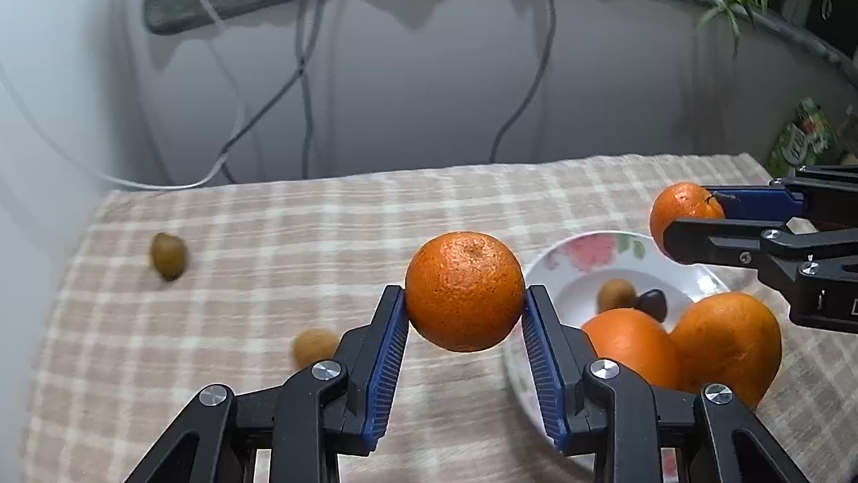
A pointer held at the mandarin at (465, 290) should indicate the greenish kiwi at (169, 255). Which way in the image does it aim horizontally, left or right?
left
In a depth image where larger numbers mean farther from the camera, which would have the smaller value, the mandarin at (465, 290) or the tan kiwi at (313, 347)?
the mandarin
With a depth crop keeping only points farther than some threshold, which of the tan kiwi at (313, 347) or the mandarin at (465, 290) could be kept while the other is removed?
the tan kiwi
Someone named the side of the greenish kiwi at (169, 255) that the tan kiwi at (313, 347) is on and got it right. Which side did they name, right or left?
right
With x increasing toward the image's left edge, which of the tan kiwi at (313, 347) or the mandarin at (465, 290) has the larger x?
the tan kiwi
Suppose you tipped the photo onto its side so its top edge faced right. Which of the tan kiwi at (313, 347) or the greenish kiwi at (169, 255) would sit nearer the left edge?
the tan kiwi
